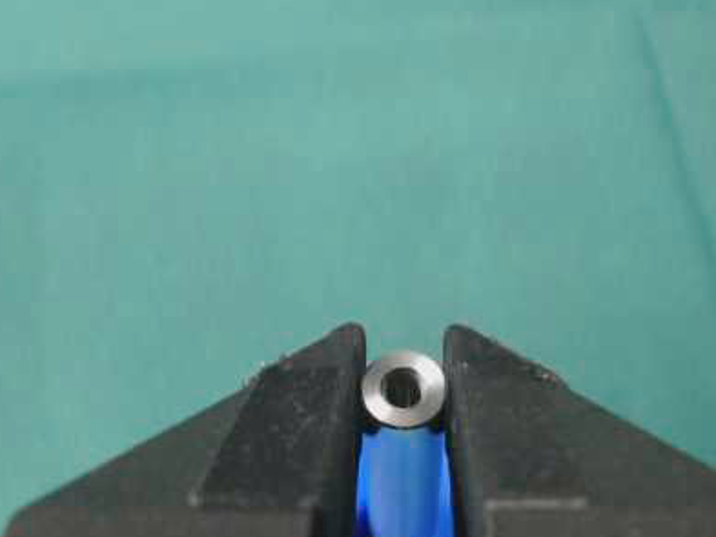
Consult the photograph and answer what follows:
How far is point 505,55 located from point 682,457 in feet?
0.712

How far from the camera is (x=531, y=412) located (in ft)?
0.384

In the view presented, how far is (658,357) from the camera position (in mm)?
263

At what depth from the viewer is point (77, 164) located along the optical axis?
299mm

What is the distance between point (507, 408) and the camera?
118mm

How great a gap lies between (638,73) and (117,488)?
0.237 meters

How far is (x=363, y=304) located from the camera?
0.274 meters

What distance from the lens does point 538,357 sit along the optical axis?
0.265 m

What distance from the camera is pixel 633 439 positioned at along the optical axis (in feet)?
0.360

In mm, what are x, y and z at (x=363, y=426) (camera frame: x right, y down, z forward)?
(1, 19, 142)

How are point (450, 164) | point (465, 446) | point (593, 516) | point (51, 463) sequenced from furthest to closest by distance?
point (450, 164) > point (51, 463) > point (465, 446) > point (593, 516)

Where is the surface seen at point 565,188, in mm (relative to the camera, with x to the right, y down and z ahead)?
(51, -20, 288)

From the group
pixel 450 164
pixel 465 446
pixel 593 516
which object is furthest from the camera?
pixel 450 164

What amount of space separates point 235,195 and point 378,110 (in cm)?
4.3

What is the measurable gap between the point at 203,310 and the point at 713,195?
12.5cm

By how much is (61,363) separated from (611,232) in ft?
0.432

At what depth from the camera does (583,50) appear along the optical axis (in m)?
0.310

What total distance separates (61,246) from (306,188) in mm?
60

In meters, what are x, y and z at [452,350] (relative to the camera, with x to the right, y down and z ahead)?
(0.011, 0.010, 0.139)

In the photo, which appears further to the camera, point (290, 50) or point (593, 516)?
point (290, 50)

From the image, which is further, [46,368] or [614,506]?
[46,368]

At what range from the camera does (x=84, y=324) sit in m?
0.275

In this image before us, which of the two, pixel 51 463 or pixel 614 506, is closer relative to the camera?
pixel 614 506
